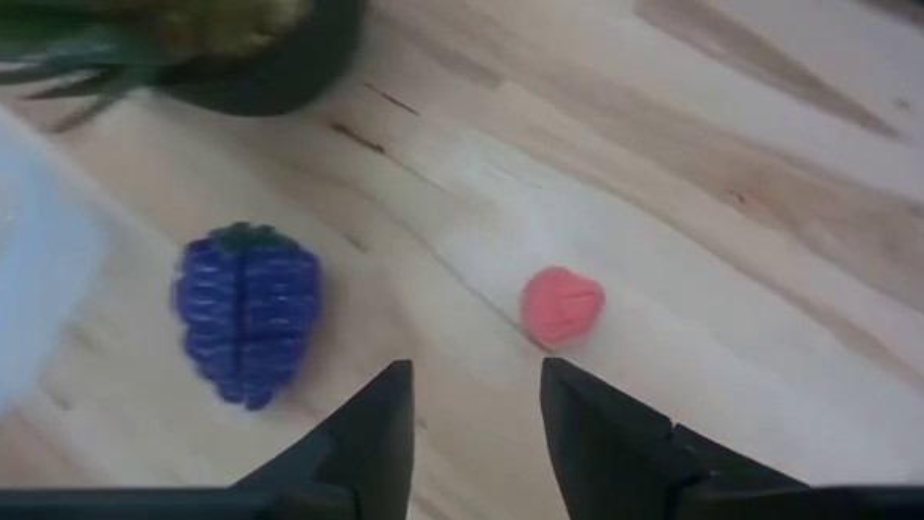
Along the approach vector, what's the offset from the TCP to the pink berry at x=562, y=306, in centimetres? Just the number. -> 5.8
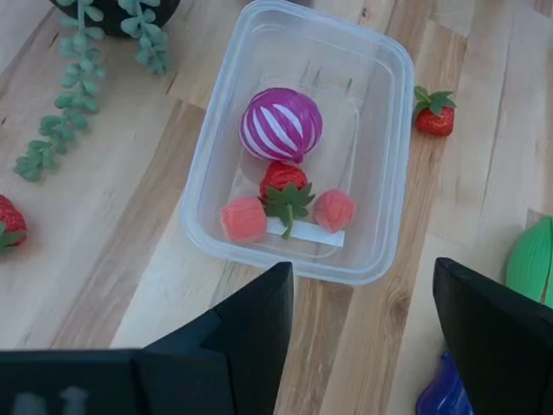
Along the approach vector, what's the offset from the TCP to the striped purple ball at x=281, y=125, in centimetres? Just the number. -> 13.0
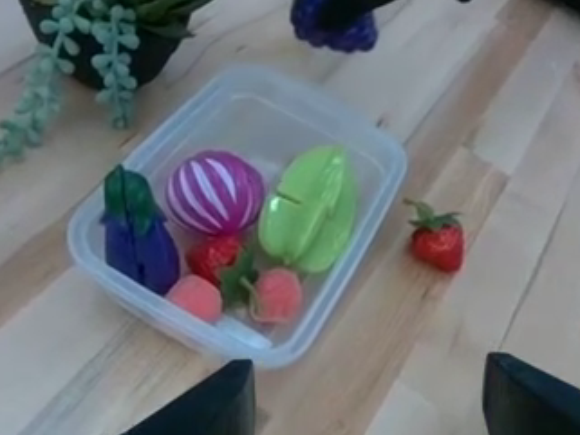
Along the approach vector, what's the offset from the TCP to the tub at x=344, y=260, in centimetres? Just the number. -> 18.6
